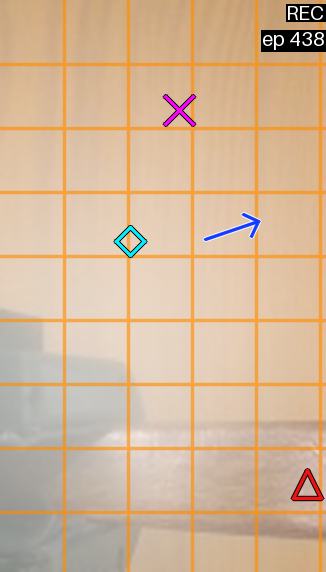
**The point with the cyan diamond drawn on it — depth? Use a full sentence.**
The distance from the camera to the point with the cyan diamond drawn on it is 17.1 cm.

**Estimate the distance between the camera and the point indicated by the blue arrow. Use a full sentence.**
Along the camera's viewing axis, the point indicated by the blue arrow is 19.3 cm out.

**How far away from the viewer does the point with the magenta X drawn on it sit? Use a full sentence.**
The range from the camera to the point with the magenta X drawn on it is 19.5 cm.

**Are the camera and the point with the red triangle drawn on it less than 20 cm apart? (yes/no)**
Yes

